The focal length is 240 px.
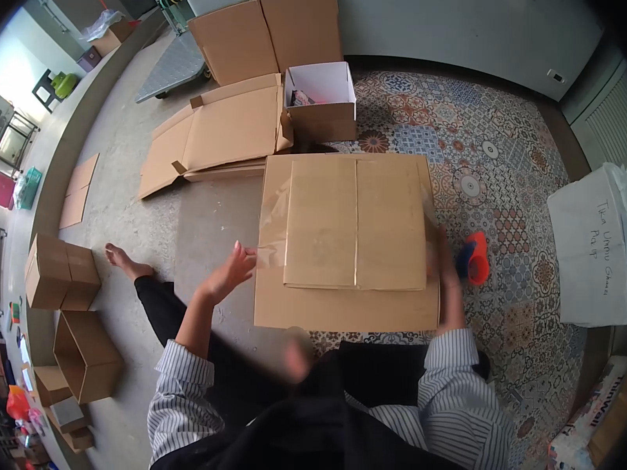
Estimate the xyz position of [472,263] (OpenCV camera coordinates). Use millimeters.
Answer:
(409, 68, 519)

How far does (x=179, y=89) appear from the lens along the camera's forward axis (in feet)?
3.05

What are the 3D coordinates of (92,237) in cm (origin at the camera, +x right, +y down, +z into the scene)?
(-109.3, -0.3, 81.6)

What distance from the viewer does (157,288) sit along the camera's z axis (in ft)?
2.04

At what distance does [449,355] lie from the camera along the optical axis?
32.6 centimetres

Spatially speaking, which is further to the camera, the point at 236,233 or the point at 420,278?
the point at 236,233

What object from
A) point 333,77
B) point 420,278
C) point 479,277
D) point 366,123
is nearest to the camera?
point 420,278

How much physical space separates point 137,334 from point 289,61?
1133 mm

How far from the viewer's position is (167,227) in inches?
29.65

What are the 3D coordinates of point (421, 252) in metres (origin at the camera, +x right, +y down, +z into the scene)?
(0.131, 0.020, 0.272)

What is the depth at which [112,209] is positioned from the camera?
84.3 cm

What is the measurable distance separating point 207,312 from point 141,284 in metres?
0.46

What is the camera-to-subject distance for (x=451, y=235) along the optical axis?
60.6cm

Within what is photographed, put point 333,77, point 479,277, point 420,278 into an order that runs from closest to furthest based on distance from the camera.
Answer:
point 420,278, point 479,277, point 333,77

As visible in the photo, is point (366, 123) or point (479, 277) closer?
point (479, 277)

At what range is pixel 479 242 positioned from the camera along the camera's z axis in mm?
535

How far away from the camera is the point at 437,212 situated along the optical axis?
0.63m

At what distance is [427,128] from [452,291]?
59.2 cm

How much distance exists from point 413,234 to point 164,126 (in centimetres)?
106.7

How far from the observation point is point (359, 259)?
0.916 feet

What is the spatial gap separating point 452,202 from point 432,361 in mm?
474

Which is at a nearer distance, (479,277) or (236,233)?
(479,277)

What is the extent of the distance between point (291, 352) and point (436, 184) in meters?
0.62
